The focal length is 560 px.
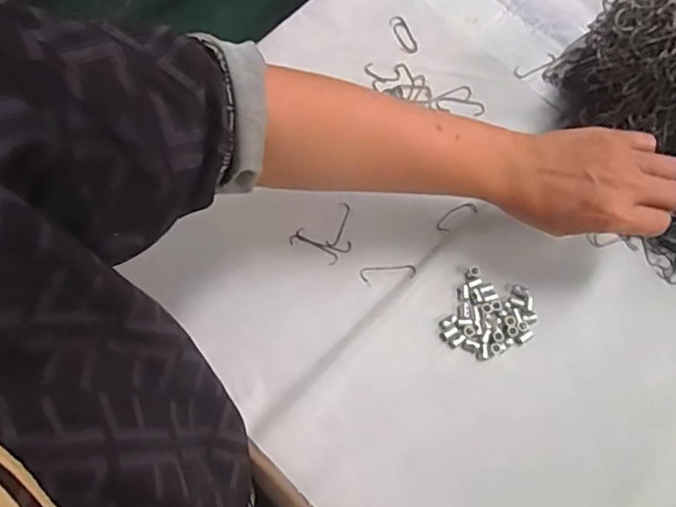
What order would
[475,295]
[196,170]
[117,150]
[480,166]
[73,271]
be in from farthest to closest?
[475,295]
[480,166]
[196,170]
[117,150]
[73,271]

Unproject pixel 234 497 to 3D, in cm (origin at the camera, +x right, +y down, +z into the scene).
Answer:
(-7.2, 16.9, 38.0)

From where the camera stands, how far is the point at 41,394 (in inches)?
9.31

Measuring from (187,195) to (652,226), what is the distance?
12.12 inches

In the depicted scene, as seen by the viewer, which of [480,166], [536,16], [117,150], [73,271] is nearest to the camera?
[73,271]

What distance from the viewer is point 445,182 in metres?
0.386

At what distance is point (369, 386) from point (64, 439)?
0.805ft

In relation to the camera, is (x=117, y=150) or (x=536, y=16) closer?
(x=117, y=150)

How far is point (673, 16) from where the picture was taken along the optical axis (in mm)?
400

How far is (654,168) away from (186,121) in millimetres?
305

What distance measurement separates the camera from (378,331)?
44.6 cm

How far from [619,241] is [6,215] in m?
0.449

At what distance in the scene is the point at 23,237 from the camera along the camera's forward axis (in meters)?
0.196

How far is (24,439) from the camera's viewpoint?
0.217 meters

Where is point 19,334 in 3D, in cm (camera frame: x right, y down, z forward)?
(-12.5, 3.2, 21.4)

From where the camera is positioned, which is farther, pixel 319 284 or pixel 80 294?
pixel 319 284

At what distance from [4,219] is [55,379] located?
0.089 m

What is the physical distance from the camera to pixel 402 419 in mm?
428

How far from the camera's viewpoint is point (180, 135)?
27.8 cm

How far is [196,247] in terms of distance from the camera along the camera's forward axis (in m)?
0.453

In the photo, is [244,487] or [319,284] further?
[319,284]

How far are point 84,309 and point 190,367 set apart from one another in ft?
0.351

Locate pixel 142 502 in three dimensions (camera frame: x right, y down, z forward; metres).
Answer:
(-0.100, 0.127, 0.278)
